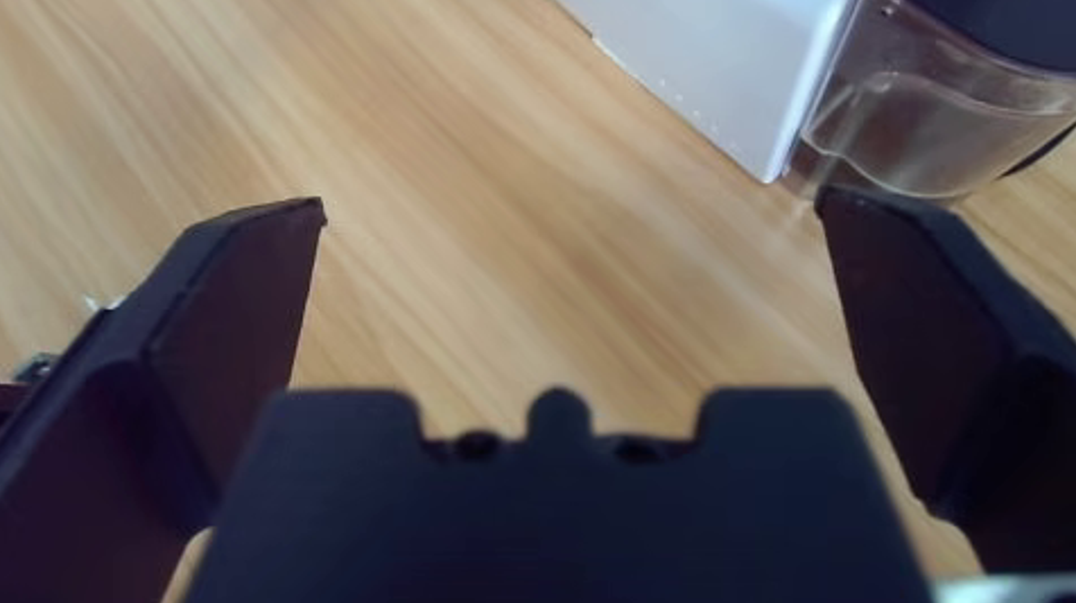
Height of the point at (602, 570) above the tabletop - 281mm
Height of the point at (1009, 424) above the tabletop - 240mm
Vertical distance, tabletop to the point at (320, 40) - 0mm
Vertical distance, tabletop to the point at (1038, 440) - 242mm
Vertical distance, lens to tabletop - 331mm
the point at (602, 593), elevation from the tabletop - 282mm
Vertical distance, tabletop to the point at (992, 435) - 237mm
